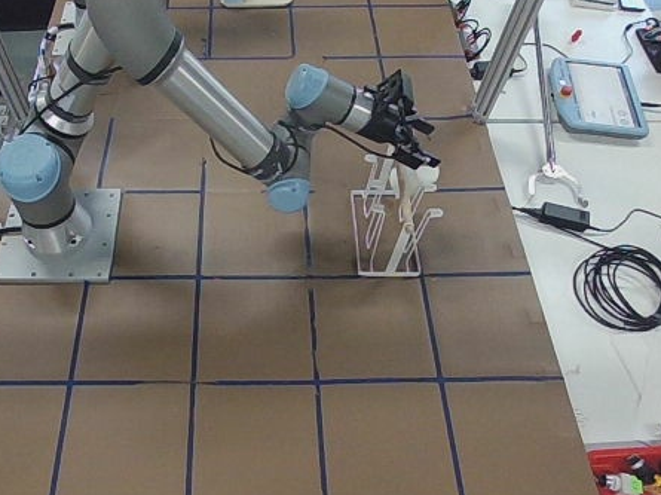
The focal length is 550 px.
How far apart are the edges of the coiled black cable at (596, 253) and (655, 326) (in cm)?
20.3
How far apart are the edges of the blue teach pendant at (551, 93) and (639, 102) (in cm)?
23.8
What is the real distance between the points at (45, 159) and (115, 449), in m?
0.555
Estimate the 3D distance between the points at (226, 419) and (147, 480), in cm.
17.7
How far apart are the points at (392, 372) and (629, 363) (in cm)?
52.2
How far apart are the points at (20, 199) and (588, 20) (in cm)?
180.5
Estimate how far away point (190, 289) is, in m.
1.168
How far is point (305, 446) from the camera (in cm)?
100.1
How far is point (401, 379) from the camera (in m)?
1.061
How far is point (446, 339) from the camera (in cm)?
110.1
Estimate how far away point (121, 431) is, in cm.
101.6
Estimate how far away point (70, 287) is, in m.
1.174
